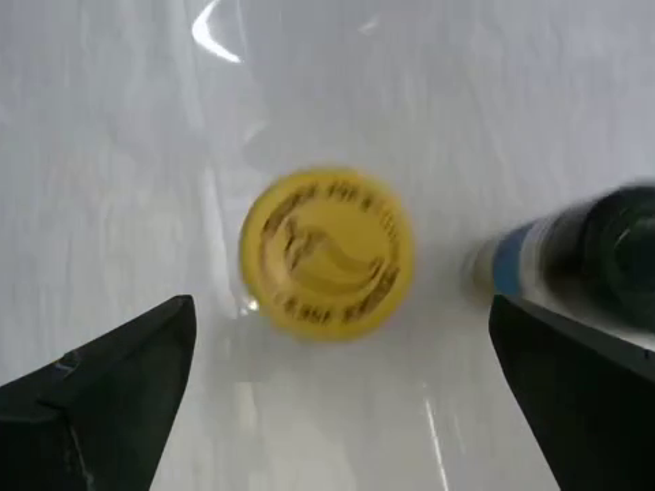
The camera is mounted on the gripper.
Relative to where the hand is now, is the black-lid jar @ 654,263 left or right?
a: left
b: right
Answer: b
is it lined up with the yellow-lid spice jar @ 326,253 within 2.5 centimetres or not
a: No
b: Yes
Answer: b
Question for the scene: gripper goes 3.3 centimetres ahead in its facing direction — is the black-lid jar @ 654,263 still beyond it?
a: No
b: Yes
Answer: a
